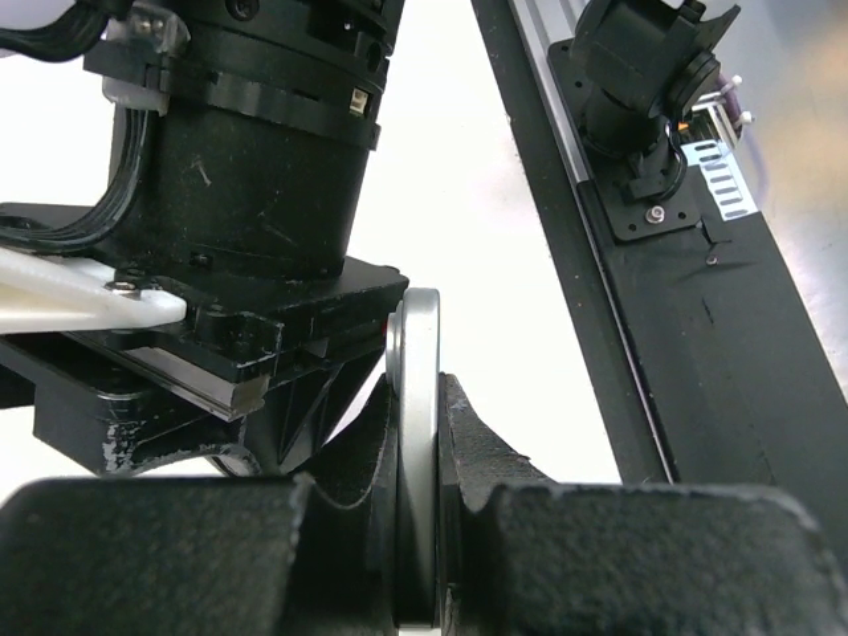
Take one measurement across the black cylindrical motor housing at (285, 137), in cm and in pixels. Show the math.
Actual size ≈ 4.3 cm
Edge pixels: (167, 114), (367, 153)
Size in pixels = √((367 - 167)² + (153 - 114)²) = 204 px
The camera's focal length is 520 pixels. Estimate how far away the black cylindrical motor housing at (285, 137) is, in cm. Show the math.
Distance from the camera = focal length · actual size / size in pixels = 520 · 4.3 / 204 = 11.0 cm
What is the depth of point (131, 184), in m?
0.107
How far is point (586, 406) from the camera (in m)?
0.388
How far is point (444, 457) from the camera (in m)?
0.088
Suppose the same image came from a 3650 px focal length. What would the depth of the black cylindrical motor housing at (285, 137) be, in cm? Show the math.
Distance from the camera = focal length · actual size / size in pixels = 3650 · 4.3 / 204 = 76.9 cm
